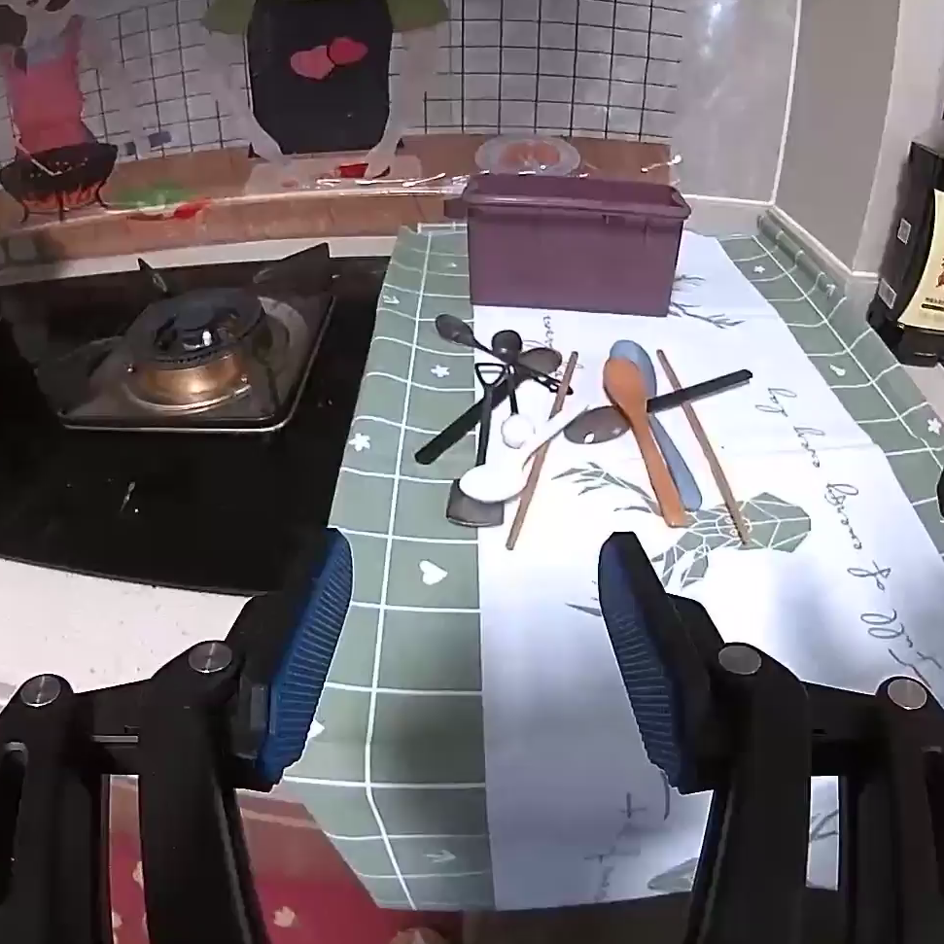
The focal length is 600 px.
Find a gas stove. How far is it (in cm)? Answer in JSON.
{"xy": [137, 425], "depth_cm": 38.8}
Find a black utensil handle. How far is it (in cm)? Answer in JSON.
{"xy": [737, 377], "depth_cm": 43.8}
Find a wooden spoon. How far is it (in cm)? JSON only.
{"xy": [623, 381], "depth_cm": 41.7}
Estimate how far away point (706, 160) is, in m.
0.64
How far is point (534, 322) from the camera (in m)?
0.52
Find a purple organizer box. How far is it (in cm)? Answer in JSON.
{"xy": [596, 245], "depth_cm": 49.3}
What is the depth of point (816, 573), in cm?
29.3
